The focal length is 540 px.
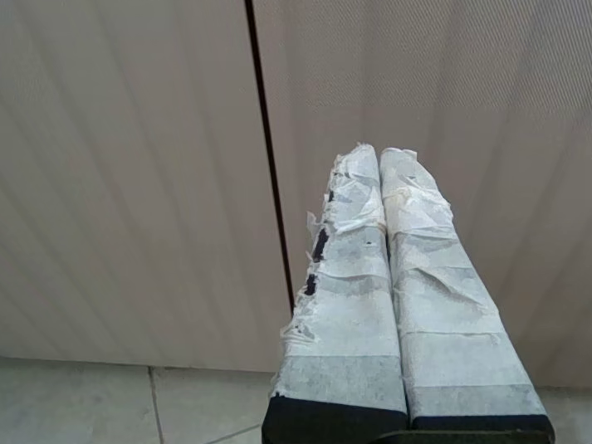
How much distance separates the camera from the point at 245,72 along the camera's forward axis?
31.9 centimetres

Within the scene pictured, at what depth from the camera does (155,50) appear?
314 millimetres

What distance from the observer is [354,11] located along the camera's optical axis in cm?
27.7

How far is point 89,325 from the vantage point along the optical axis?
25.54 inches

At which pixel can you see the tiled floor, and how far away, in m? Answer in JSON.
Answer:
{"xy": [9, 417], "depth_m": 0.749}

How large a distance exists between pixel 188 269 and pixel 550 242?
0.32 meters

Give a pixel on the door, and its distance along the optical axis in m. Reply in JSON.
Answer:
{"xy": [548, 60], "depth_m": 0.287}

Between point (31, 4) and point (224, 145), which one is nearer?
point (31, 4)

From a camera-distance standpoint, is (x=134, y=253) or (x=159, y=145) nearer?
(x=159, y=145)

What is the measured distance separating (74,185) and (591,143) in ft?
1.24

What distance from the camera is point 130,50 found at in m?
0.32

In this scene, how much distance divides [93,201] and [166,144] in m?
0.10

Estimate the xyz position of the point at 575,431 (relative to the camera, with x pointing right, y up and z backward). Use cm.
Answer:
(35.6, -26.5, -66.3)

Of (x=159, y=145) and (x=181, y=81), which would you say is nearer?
(x=181, y=81)

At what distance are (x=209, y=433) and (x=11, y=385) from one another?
0.29 metres

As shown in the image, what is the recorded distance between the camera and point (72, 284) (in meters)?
0.56

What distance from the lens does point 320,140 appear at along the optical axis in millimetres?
357

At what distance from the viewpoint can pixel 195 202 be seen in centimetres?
42.8

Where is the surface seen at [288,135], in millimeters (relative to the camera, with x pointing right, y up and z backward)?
(-4, 58, -357)
